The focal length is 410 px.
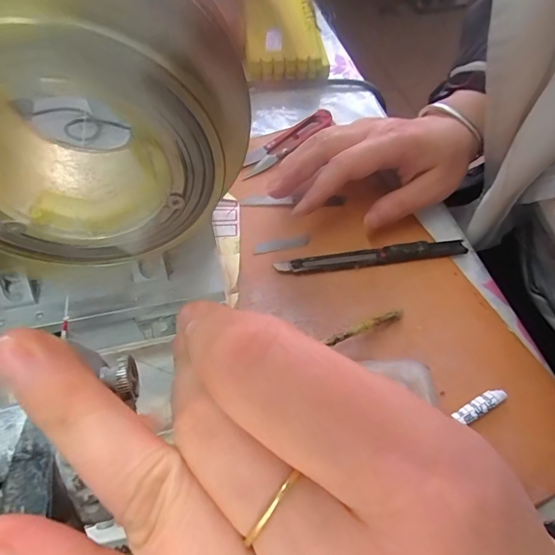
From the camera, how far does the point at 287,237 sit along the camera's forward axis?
306 mm

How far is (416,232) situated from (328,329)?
10.7 cm

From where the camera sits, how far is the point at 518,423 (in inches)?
9.09

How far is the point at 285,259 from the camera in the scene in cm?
29.7

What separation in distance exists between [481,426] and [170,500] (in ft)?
0.680

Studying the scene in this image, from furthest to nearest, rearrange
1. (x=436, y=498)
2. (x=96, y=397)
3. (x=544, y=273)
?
(x=544, y=273), (x=96, y=397), (x=436, y=498)

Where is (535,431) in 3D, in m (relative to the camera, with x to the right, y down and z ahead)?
(0.144, 0.086, 0.228)

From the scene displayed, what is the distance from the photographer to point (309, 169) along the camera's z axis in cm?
28.6

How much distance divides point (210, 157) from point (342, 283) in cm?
16.6

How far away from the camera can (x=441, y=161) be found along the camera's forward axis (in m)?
0.290

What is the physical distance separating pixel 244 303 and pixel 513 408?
0.173 m

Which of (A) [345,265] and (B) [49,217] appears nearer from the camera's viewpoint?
(B) [49,217]

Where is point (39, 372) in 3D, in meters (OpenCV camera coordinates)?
(-0.050, 0.020, 0.086)

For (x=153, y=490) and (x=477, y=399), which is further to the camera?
(x=477, y=399)

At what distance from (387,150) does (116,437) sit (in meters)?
0.254

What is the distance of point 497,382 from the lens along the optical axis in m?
0.245

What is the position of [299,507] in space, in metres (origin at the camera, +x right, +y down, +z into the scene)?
(0.004, 0.041, 0.072)

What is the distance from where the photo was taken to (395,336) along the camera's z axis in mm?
262

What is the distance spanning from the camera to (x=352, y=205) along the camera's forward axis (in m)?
0.325

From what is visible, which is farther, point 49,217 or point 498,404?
point 498,404

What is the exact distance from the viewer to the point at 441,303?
10.83 inches

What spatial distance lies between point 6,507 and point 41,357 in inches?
1.50

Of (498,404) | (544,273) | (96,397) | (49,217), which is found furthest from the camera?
(544,273)
